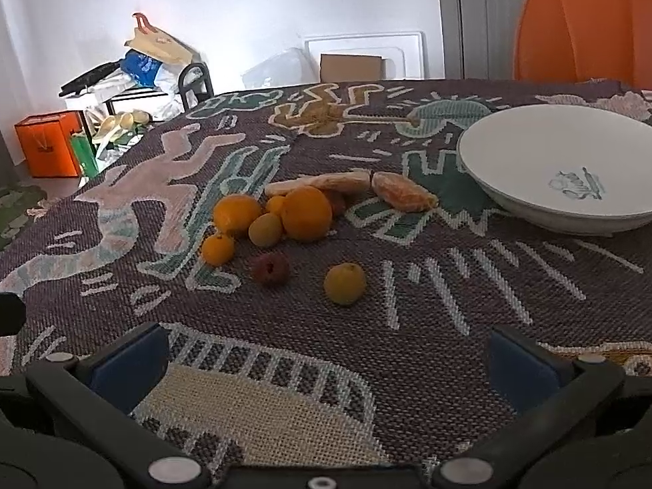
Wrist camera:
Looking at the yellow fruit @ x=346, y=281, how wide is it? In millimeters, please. 28 millimeters
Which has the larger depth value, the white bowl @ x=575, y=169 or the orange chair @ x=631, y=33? The orange chair
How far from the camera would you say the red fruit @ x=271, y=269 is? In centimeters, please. 34.4 centimeters
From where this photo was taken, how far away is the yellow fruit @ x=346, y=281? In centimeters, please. 31.6 centimeters
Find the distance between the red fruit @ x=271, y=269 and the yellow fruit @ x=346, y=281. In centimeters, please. 5.8 centimeters
